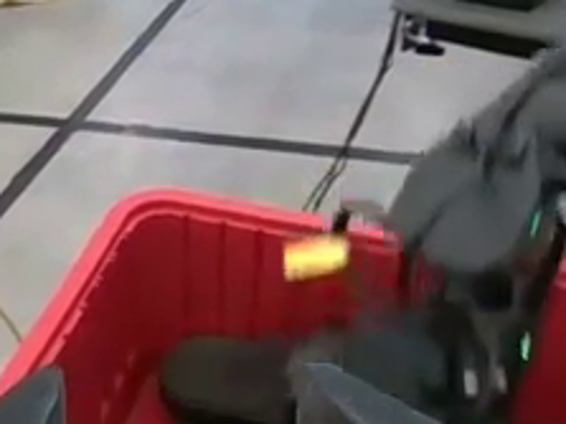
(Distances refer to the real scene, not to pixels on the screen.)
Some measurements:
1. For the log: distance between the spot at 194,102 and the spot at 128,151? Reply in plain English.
The distance of the spot at 194,102 from the spot at 128,151 is about 1.4 ft.
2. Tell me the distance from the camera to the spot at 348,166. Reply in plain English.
The distance between the lens and the spot at 348,166 is 9.6 ft.
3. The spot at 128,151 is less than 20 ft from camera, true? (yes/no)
yes
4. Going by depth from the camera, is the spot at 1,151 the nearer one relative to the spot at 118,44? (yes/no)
yes
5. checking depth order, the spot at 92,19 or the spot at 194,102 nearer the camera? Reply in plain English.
Looking at the spot at 92,19 and the spot at 194,102, what sits nearer the lens is the spot at 194,102.
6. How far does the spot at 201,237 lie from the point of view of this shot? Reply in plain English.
The distance from the camera to the spot at 201,237 is 2.4 ft.
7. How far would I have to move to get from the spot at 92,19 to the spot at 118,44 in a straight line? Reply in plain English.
The vector from the spot at 92,19 to the spot at 118,44 has a length of 1.3 ft.
